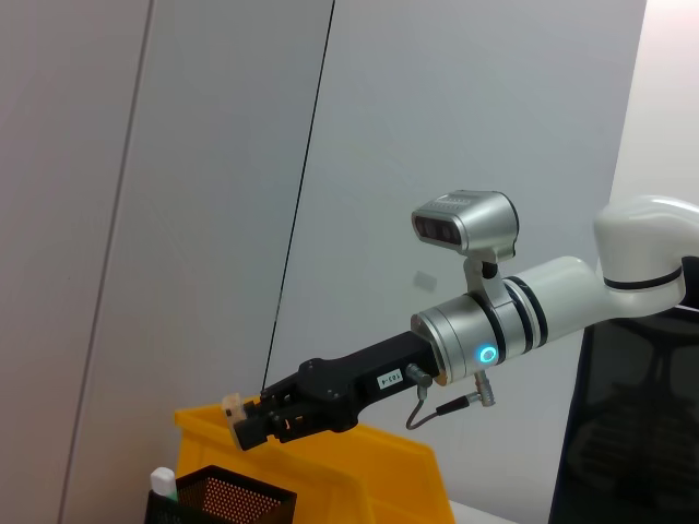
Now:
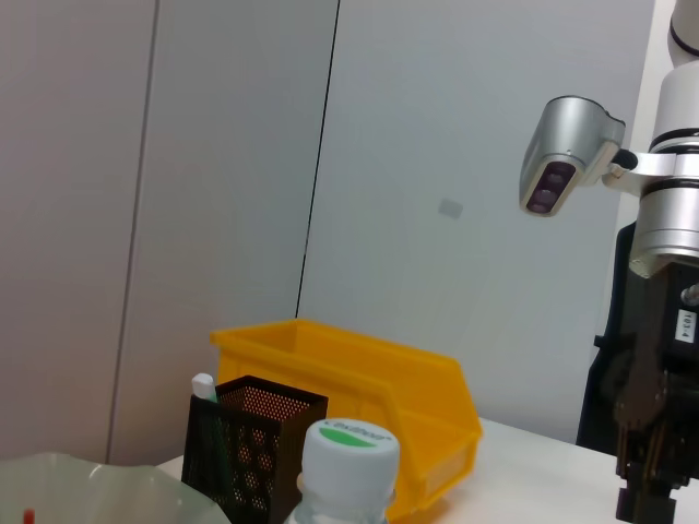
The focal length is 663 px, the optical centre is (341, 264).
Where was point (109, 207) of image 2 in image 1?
[74, 279]
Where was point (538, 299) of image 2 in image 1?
[512, 378]
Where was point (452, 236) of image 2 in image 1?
[426, 310]
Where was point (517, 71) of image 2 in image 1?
[493, 150]
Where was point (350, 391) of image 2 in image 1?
[319, 484]
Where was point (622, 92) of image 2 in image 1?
[595, 176]
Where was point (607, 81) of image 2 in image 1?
[581, 165]
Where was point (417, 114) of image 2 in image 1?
[394, 186]
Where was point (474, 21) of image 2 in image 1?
[452, 100]
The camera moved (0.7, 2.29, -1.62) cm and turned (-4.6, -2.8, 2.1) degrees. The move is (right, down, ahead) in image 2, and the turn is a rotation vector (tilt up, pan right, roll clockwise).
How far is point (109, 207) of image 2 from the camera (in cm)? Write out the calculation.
In image 1: (74, 279)
Lens distortion: small
Corrected for the turn = (74, 279) rotated by (4.6, 2.8, -2.1) degrees = (111, 235)
Parallax in y = 235 - 207 = 28 px
Pixels from centre = 235 - 264 = -29 px
Depth = (focal length × move down - pixels from centre × move ahead) / parallax = (663 × 2.29 - (-29) × (-1.62)) / 28 = (1518.27 - 46.98) / 28 = 1471.29 / 28 = 52.5 cm
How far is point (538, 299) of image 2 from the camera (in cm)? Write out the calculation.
In image 1: (512, 378)
Lens distortion: small
Corrected for the turn = (512, 378) rotated by (4.6, 2.8, -2.1) degrees = (548, 318)
Parallax in y = 318 - 299 = 19 px
Pixels from centre = 318 - 264 = 54 px
Depth = (focal length × move down - pixels from centre × move ahead) / parallax = (663 × 2.29 - 54 × (-1.62)) / 19 = (1518.27 - (-87.48)) / 19 = 1605.75 / 19 = 84.5 cm
